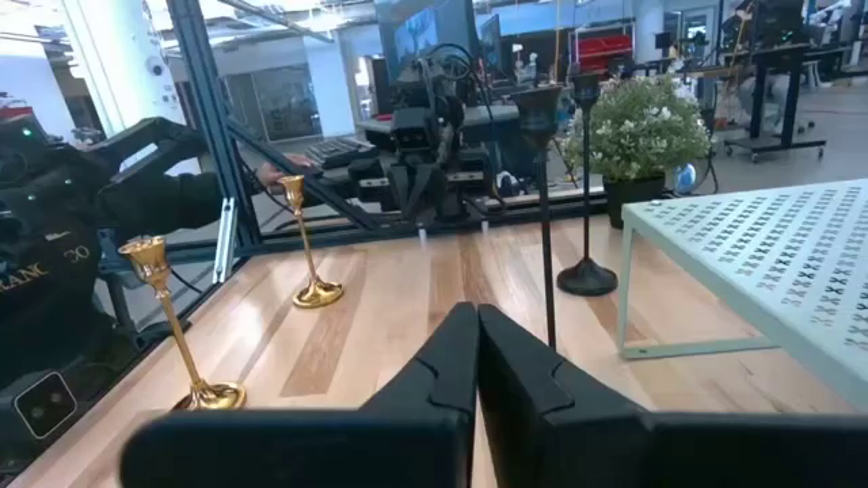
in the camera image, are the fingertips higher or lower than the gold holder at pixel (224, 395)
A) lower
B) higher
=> B
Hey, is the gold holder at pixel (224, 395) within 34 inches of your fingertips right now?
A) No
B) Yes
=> B
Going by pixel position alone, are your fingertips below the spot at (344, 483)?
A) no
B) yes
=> A
